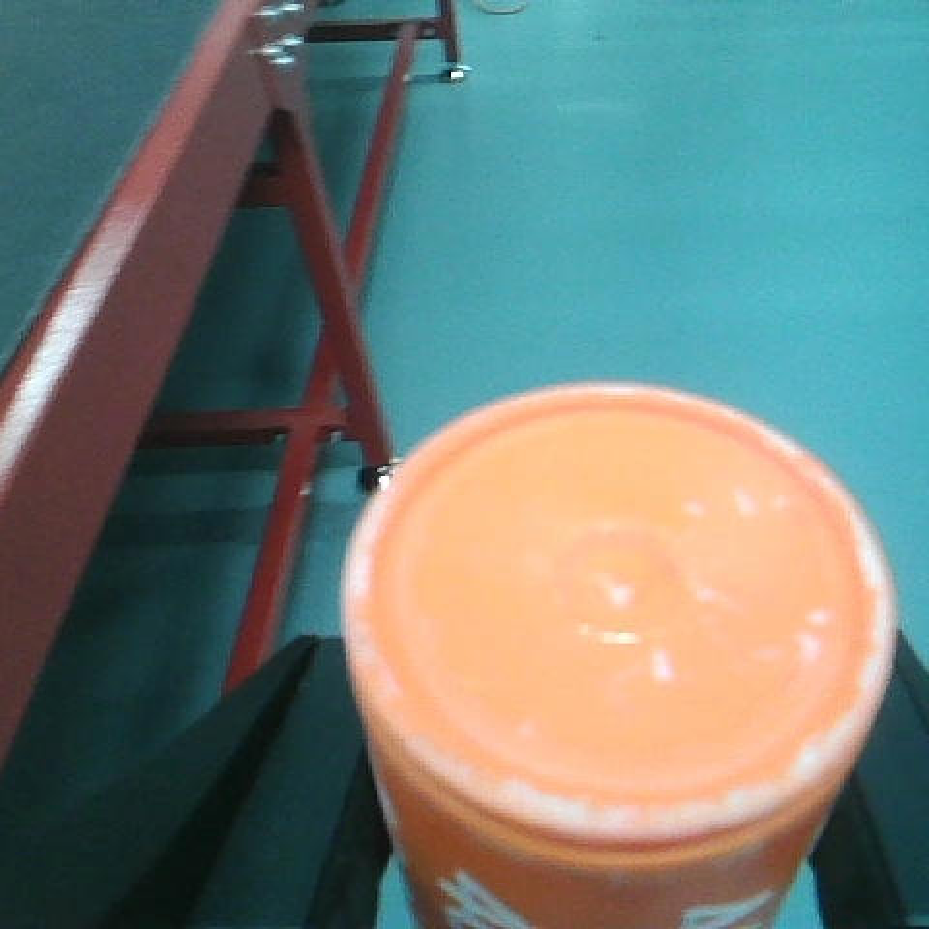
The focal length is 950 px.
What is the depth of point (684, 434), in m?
0.105
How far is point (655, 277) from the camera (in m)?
1.927
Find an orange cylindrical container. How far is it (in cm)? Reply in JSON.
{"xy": [620, 602], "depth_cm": 9.4}
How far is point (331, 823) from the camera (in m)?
0.101
